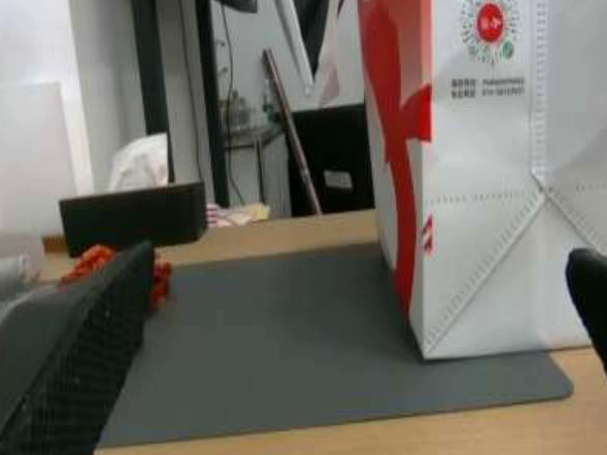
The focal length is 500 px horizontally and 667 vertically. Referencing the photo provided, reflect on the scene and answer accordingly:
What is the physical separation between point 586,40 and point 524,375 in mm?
183

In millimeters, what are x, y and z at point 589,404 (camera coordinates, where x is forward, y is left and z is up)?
(310, -182, -84)

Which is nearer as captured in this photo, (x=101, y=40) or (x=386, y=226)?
(x=386, y=226)

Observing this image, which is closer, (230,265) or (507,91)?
(507,91)

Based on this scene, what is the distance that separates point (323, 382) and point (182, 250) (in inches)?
19.32

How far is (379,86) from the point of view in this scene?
437mm

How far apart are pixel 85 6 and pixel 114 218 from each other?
0.330 m

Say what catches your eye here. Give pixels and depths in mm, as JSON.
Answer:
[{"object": "takeout bag", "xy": [541, 101], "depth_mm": 358}]

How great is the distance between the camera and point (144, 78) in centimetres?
104.8

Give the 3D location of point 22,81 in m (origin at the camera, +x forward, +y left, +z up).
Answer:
(0.942, 0.524, 0.204)

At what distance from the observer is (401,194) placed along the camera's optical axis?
0.415m

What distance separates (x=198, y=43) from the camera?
148.2 cm

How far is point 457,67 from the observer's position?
0.351m

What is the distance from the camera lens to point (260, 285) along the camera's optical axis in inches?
24.30

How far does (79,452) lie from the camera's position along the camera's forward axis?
0.297 ft

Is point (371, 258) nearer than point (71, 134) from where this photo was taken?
Yes

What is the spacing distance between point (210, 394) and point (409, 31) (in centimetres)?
25.6

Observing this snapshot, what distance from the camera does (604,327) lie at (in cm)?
10.7
